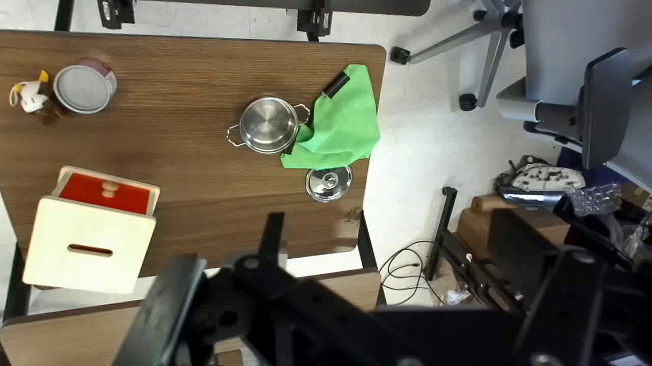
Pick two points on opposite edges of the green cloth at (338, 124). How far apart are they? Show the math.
Physical size ≈ 13.0 cm
Opposite edges: (314, 109), (373, 146)
Size in the image = sqrt((373 - 314)^2 + (146 - 109)^2) = 70 px
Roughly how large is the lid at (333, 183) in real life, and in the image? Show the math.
Physical size ≈ 9.2 cm
Opposite edges: (306, 186), (350, 182)
Size in the image = sqrt((350 - 306)^2 + (186 - 182)^2) = 44 px
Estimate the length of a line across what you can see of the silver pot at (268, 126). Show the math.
Physical size ≈ 10.0 cm
Opposite edges: (260, 152), (274, 97)
Size in the image = sqrt((274 - 260)^2 + (152 - 97)^2) = 57 px
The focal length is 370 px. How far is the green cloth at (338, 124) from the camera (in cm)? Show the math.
Distance = focal length * physical size / size in the image = 370 * 13.0 / 70 = 68.7 cm
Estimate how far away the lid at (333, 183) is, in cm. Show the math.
Distance = focal length * physical size / size in the image = 370 * 9.2 / 44 = 77.4 cm
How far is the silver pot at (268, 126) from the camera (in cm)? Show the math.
Distance = focal length * physical size / size in the image = 370 * 10.0 / 57 = 64.9 cm
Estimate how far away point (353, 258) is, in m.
1.749
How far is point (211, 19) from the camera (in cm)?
117.9
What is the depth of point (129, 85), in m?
0.566
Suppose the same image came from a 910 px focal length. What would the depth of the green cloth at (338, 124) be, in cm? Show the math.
Distance = focal length * physical size / size in the image = 910 * 13.0 / 70 = 169.0 cm
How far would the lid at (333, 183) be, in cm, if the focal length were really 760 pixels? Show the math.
Distance = focal length * physical size / size in the image = 760 * 9.2 / 44 = 158.9 cm
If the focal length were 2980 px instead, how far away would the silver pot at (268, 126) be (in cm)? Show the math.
Distance = focal length * physical size / size in the image = 2980 * 10.0 / 57 = 522.8 cm
